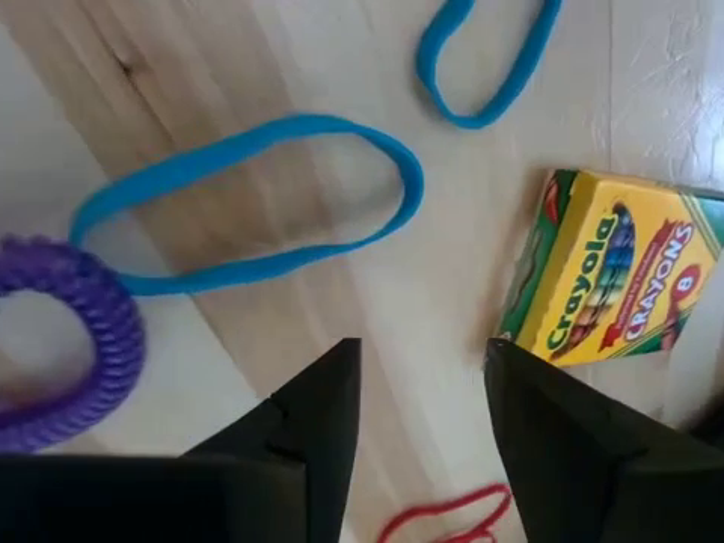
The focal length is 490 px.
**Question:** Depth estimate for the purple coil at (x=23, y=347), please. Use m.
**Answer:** That's 0.100 metres.

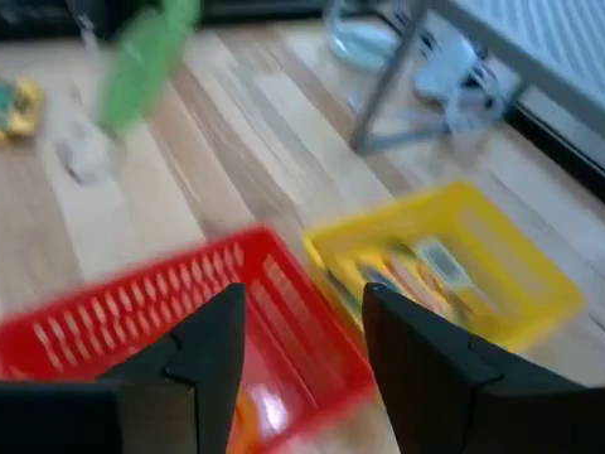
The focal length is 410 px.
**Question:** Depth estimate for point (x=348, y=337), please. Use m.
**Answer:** That's 0.214 metres.

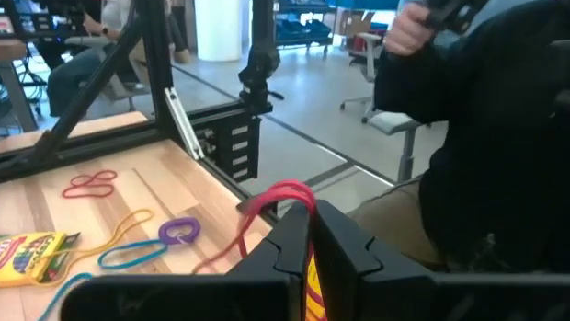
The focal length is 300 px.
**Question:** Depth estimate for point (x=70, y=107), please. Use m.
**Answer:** That's 0.501 metres.

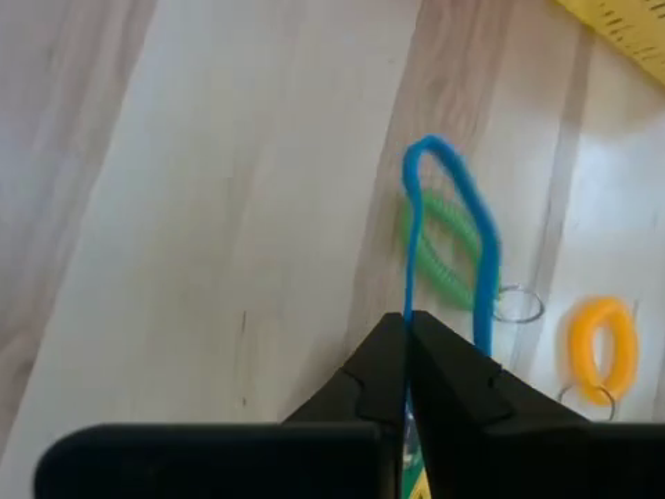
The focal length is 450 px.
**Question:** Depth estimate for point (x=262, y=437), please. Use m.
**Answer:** That's 0.035 metres.

